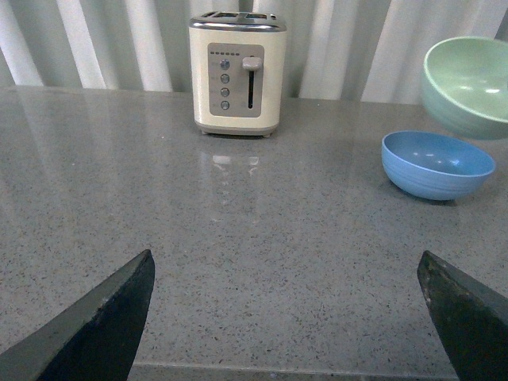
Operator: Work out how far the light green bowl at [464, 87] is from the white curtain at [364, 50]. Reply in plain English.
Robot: About 39.9 centimetres apart.
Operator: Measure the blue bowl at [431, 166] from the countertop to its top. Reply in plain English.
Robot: I'd say 5.7 centimetres.
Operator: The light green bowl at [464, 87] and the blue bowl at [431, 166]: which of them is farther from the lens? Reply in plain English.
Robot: Farther: the blue bowl
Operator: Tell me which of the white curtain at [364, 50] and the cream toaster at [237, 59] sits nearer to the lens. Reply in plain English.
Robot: Should be the cream toaster.
